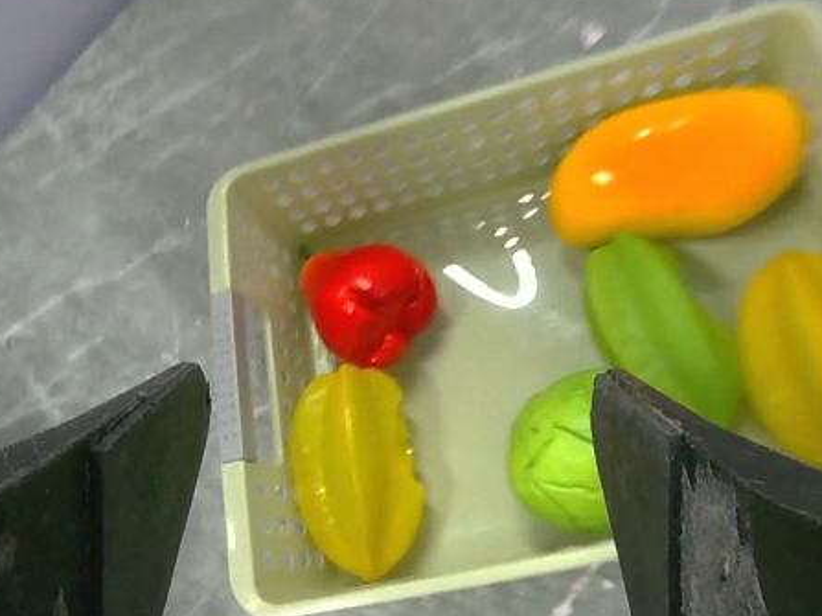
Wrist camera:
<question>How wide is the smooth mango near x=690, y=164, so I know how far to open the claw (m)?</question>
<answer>0.065</answer>
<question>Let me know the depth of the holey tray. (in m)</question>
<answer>0.380</answer>
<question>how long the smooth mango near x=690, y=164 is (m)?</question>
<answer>0.113</answer>
